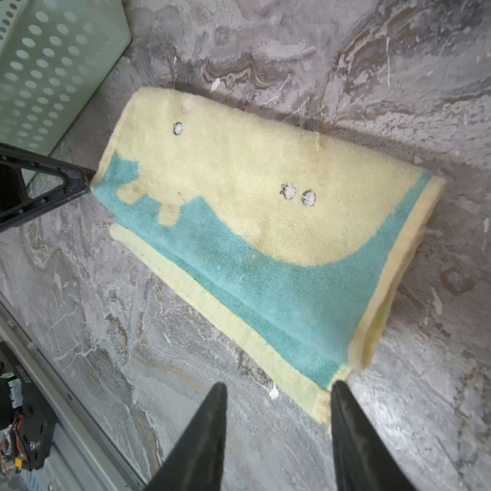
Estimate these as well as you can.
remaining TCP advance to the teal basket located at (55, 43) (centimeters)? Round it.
25
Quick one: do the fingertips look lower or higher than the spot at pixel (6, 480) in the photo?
higher
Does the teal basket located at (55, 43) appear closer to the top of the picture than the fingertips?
yes
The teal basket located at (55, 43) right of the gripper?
no
